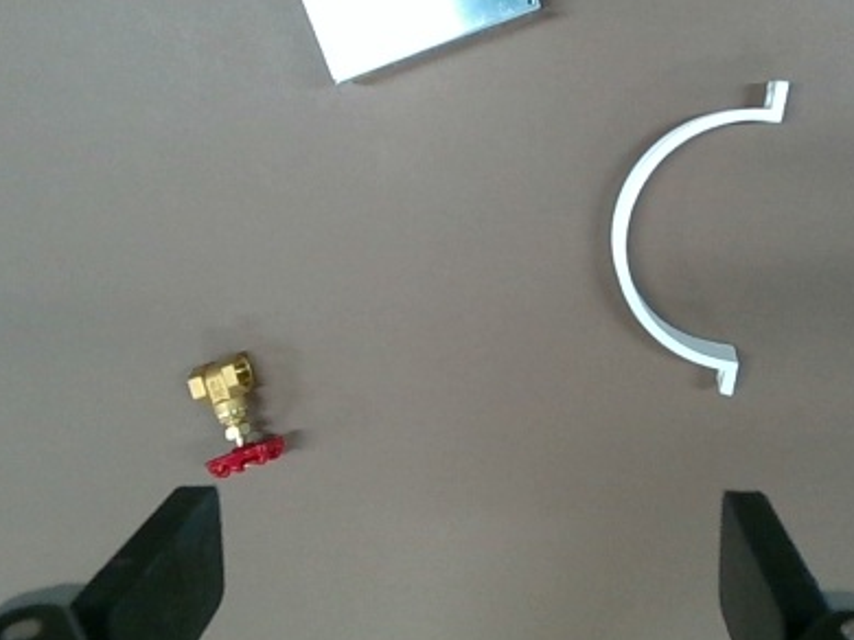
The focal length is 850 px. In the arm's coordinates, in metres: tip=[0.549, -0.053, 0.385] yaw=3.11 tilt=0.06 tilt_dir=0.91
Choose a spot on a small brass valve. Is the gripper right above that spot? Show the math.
Small brass valve: at (226, 404)
Spot straight below the gripper: (529, 229)
Error right in the picture ≈ -0.200 m
Error up in the picture ≈ -0.111 m
Picture right, in the arm's axes = (cos(yaw), sin(yaw)) = (cos(3.11), sin(3.11)) = (-1.000, 0.032)
Picture up, in the arm's axes = (-sin(yaw), cos(yaw)) = (-0.032, -1.000)
Move = error right * picture right + error up * picture up = -0.200 * (-1.000, 0.032) + (-0.111) * (-0.032, -1.000) = (0.204, 0.105) m
Goal = tip + move = (0.549, -0.053) + (0.204, 0.105) = (0.753, 0.052) m
Length of the move = sqrt(0.204^2 + 0.105^2) = 0.229 m
Lined up (within 0.02 m)? 0.229 >= 0.02, so no
